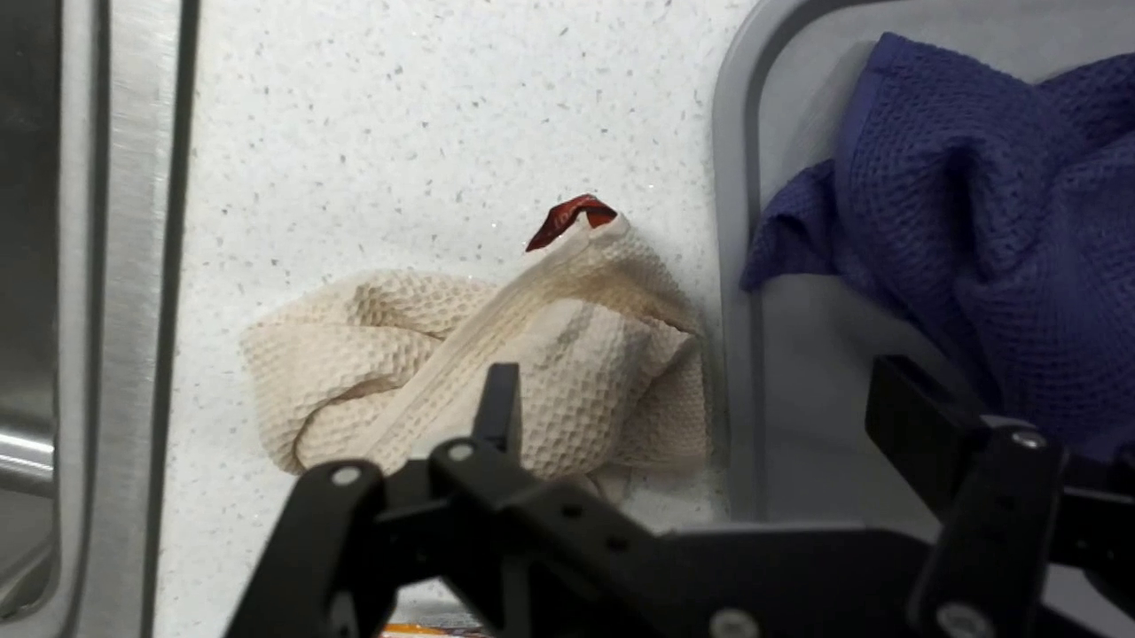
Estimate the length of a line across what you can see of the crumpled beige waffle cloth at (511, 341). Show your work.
Actual size: about 18.6 cm
Edges: (243, 359), (701, 329)
Apparent size = sqrt((701 - 243)^2 + (359 - 329)^2) = 459 px
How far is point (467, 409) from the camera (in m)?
0.231
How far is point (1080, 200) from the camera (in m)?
0.216
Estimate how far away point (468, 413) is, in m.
0.230
